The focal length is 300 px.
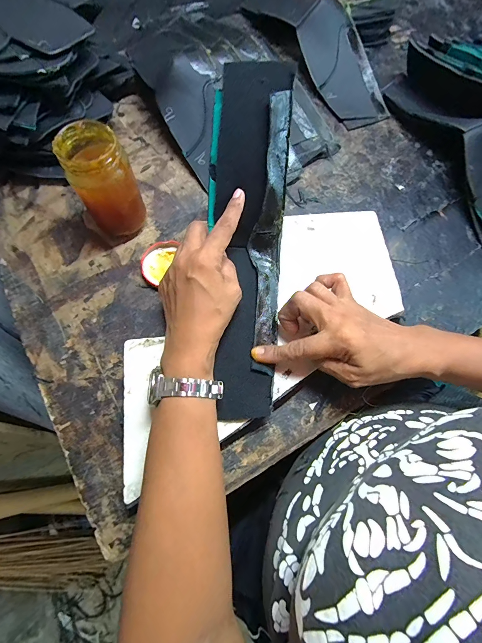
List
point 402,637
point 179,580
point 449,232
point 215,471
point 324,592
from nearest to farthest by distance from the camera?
point 402,637
point 324,592
point 179,580
point 215,471
point 449,232

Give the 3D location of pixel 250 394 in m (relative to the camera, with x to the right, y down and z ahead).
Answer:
(0.009, 0.069, 0.283)

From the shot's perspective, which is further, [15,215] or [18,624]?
[18,624]

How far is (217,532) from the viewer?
22.0cm

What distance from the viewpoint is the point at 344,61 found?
446 mm

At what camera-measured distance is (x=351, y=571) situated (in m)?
0.162

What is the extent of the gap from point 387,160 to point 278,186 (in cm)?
22.8

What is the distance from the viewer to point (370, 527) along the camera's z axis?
17.5cm

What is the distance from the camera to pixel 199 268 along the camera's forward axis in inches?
10.15

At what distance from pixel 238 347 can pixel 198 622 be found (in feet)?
0.642

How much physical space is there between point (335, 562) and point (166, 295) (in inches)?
9.09

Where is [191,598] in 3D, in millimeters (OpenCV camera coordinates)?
(-31, 177, 192)

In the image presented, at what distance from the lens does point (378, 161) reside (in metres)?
0.421

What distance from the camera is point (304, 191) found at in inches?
15.71

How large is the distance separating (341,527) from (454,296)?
0.992ft

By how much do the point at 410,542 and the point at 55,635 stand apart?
1.141 metres

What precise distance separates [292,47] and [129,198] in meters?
0.400

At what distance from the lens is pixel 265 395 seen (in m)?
0.285

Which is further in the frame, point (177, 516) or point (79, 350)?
point (79, 350)

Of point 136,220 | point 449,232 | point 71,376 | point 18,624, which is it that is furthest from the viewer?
point 18,624

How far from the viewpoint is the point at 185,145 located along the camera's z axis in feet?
1.259

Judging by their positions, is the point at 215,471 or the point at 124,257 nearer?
the point at 215,471

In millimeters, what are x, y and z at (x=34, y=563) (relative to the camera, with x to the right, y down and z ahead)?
(-500, 585, 727)
